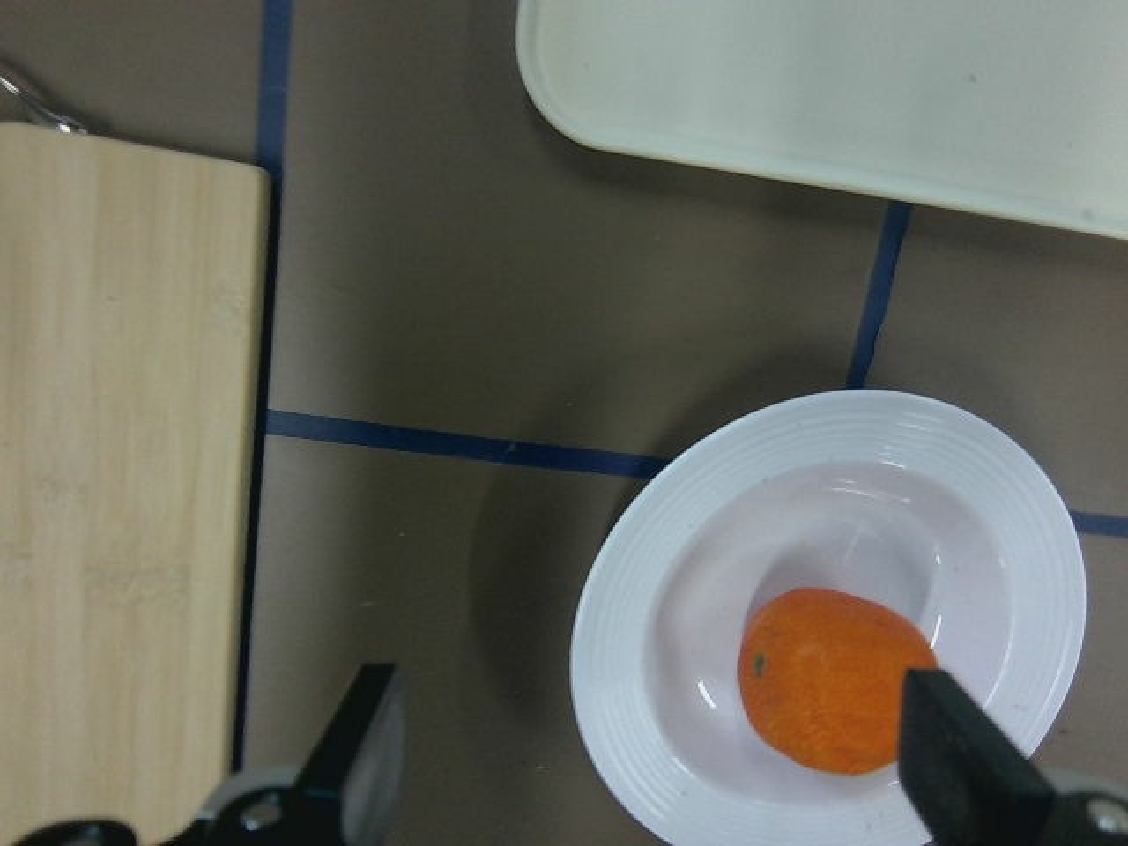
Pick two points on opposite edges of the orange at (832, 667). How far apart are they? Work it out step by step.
Physical span: about 7.9 cm
Edges: (793, 758), (862, 600)
Apparent span = sqrt((862 - 793)^2 + (758 - 600)^2) = 172 px
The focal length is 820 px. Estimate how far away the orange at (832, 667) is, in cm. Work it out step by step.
Distance from the camera = focal length * physical span / apparent span = 820 * 7.9 / 172 = 37.7 cm
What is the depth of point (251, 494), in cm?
37.7
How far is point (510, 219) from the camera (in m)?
0.357
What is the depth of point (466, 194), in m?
0.352
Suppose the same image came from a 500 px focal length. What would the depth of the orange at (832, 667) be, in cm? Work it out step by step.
Distance from the camera = focal length * physical span / apparent span = 500 * 7.9 / 172 = 23.0 cm
